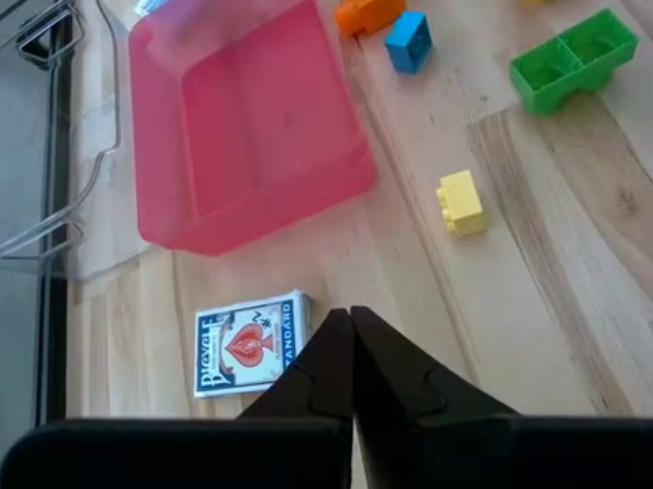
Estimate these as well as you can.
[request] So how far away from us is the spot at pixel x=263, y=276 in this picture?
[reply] Maybe 355 mm.
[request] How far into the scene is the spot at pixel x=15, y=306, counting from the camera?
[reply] The camera is 1846 mm from the spot at pixel x=15, y=306.
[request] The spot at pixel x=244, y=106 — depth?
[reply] About 425 mm.
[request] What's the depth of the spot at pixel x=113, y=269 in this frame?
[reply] Close to 424 mm.
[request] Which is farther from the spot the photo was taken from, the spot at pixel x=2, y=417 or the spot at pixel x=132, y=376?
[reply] I'd go with the spot at pixel x=2, y=417.
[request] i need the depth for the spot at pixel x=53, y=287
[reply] 431 mm, roughly.
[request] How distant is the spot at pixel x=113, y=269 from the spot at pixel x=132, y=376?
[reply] Best guess: 112 mm.
